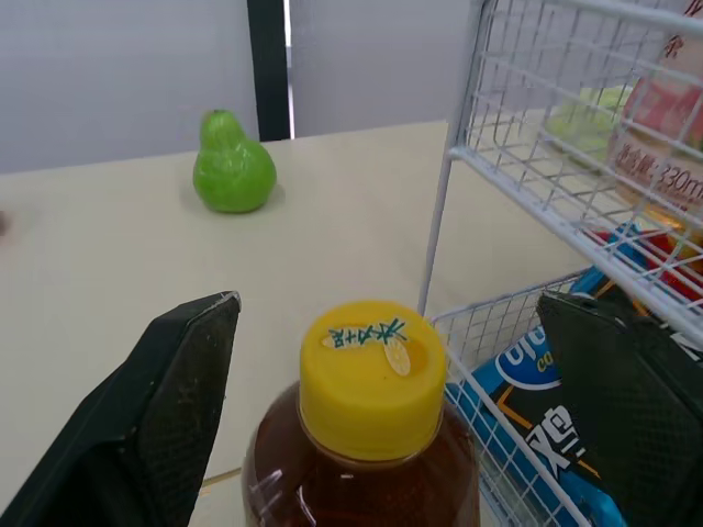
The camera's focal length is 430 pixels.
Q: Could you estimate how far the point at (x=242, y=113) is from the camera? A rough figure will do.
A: 64 cm
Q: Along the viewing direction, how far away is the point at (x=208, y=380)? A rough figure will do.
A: 8 cm
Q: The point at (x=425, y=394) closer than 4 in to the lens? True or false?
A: true
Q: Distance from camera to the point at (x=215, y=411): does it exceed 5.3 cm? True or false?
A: true
